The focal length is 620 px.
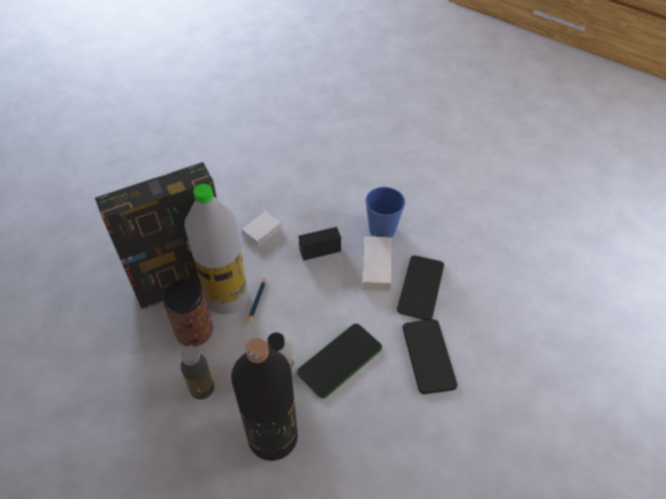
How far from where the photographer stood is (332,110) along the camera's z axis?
5.354 ft

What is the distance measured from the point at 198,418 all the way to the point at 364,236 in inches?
19.85

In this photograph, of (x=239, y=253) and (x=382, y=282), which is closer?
(x=239, y=253)

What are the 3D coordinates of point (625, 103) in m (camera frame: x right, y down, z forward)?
(0.767, -0.383, 1.652)

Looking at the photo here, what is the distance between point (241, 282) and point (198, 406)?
0.802 ft

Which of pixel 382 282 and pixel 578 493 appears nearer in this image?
pixel 578 493

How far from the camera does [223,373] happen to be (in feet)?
3.806

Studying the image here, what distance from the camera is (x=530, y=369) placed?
46.07 inches

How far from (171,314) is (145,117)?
0.710 metres

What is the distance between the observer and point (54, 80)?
1710mm

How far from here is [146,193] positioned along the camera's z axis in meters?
1.060

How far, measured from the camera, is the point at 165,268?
1.189 metres

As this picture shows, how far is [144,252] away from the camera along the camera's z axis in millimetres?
1129

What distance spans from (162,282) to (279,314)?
0.777ft

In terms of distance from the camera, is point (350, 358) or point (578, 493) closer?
point (578, 493)

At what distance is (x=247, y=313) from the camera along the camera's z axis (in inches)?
48.93

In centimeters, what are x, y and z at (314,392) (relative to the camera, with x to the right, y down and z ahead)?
(-3.4, 26.0, 113.4)
